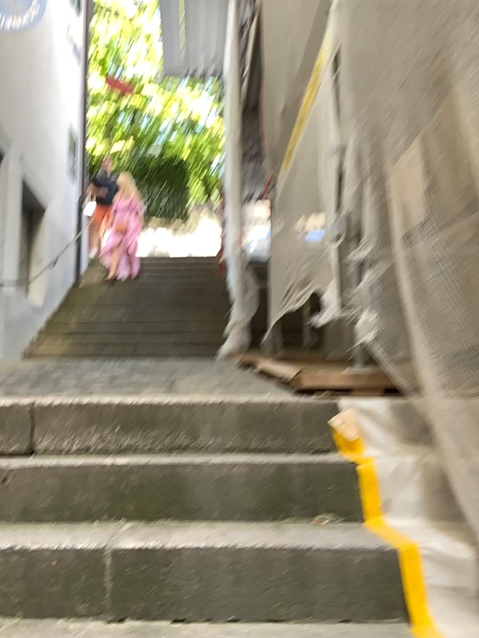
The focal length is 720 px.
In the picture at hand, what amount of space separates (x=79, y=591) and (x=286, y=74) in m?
3.50

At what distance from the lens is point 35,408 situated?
7.34ft

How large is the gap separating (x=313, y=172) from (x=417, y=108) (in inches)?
71.1

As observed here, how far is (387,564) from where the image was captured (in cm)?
165

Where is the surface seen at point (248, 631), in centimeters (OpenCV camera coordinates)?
(2, 64, 148)

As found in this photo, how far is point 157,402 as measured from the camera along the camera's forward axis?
2244 mm

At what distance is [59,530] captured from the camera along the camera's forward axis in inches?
69.1

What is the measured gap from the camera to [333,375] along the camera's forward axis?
2526 millimetres

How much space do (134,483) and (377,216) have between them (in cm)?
110

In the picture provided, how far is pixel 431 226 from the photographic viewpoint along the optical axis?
181cm

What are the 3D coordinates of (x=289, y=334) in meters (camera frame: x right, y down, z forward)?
(0.31, 0.10, 4.46)

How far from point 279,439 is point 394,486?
16.8 inches

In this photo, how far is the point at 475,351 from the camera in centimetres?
160

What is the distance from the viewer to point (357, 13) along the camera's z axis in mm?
2475

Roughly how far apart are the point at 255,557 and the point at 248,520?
245 millimetres

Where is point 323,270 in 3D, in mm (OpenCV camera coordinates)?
(378, -220, 3262)

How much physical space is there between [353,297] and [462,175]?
1.00 m

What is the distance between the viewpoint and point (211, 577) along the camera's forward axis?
5.41 feet
